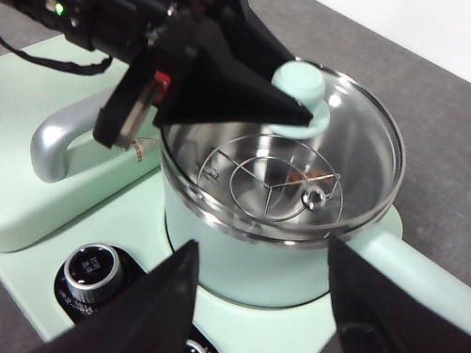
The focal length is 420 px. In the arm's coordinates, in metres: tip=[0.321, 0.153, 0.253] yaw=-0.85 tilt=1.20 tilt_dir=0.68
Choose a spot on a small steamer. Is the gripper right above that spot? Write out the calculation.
Small steamer: at (264, 251)
Spot straight below the gripper: below the picture
Gap right in the picture: about 0.011 m
Gap up in the picture: about 0.061 m
Picture right, in the arm's axes = (cos(yaw), sin(yaw)) = (cos(-0.85), sin(-0.85)) = (0.660, -0.751)
Picture up, in the arm's axes = (-sin(yaw), cos(yaw)) = (0.751, 0.660)
Move = gap right * picture right + gap up * picture up = 0.011 * (0.660, -0.751) + 0.061 * (0.751, 0.660) = (0.053, 0.032) m
Goal = tip + move = (0.321, 0.153) + (0.053, 0.032) = (0.374, 0.185) m
Distance to move = sqrt(0.053^2 + 0.032^2) = 0.062 m
Lined up (within 0.02 m)? 0.062 >= 0.02, so no
